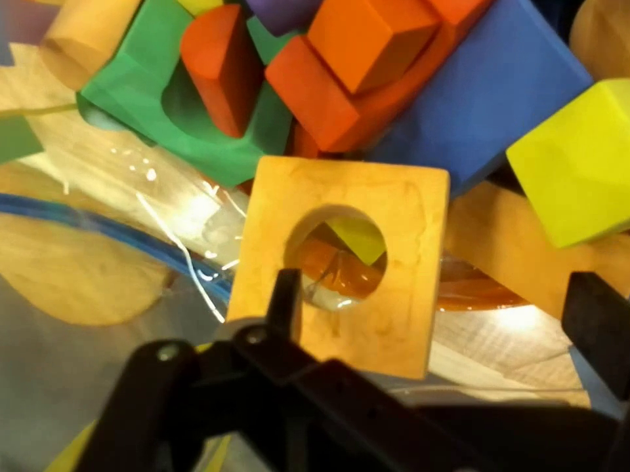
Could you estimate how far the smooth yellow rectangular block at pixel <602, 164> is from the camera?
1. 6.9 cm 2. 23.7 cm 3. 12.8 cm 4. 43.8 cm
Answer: 3. 12.8 cm
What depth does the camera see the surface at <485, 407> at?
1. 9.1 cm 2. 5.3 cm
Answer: 1. 9.1 cm
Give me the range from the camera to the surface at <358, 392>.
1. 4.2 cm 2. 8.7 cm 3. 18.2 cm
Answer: 2. 8.7 cm
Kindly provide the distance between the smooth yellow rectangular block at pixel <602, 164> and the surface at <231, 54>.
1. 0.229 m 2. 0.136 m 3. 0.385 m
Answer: 2. 0.136 m
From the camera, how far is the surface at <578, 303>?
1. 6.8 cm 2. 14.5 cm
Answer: 2. 14.5 cm
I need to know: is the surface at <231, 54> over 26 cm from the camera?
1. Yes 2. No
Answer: 2. No
